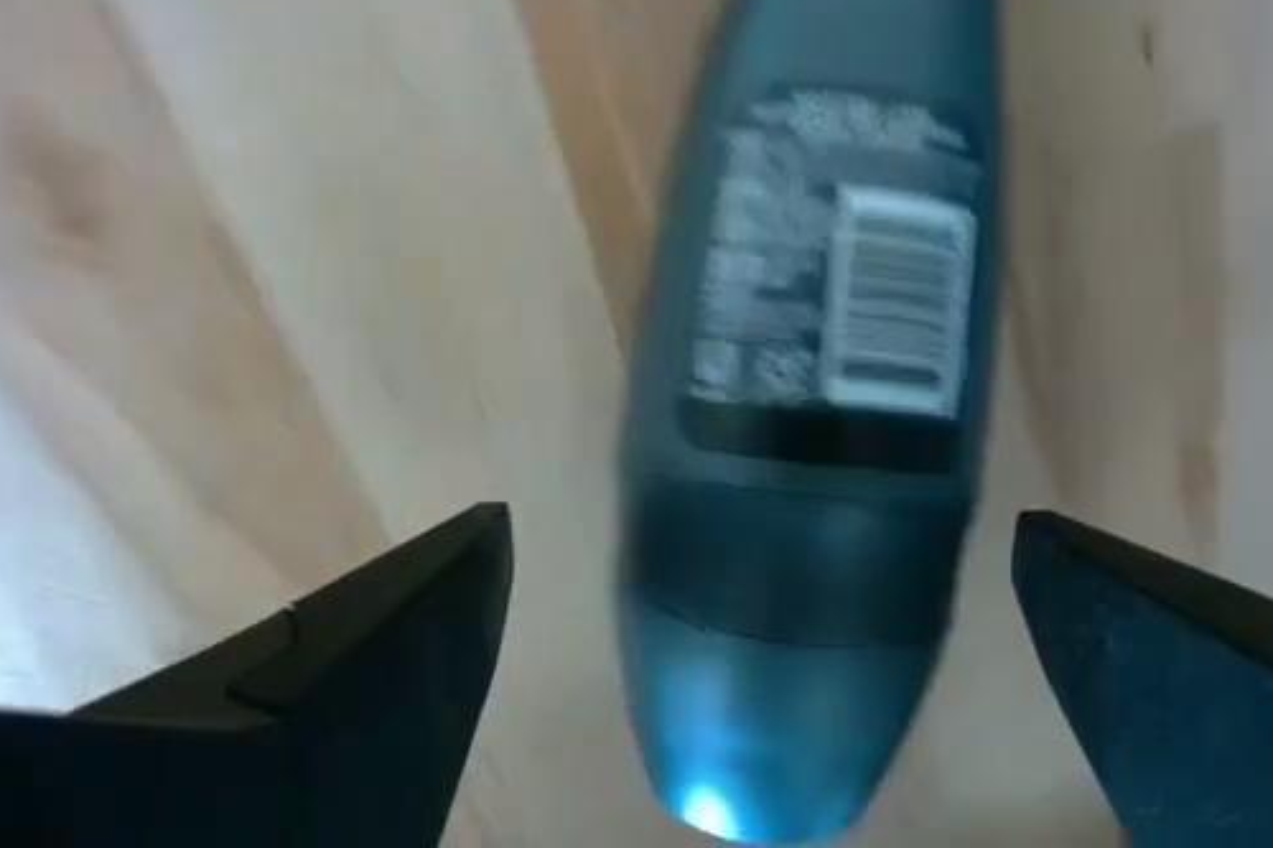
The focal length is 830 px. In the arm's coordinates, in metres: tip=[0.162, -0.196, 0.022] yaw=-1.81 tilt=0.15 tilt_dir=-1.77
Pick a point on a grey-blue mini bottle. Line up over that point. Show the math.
Grey-blue mini bottle: pixel (818, 367)
Spot straight below the gripper: (768, 542)
Offset right in the picture ~ 0.003 m
Offset up in the picture ~ 0.027 m
Picture right, in the arm's axes = (cos(yaw), sin(yaw)) = (cos(-1.81), sin(-1.81)) = (-0.237, -0.972)
Picture up, in the arm's axes = (-sin(yaw), cos(yaw)) = (0.972, -0.237)
Move = offset right * picture right + offset up * picture up = 0.003 * (-0.237, -0.972) + 0.027 * (0.972, -0.237) = (0.026, -0.009) m
Goal = tip + move = (0.162, -0.196) + (0.026, -0.009) = (0.188, -0.205) m
Distance to move = sqrt(0.026**2 + (-0.009)**2) = 0.028 m
Lined up before moving (within 0.02 m)? 0.028 >= 0.02, so no
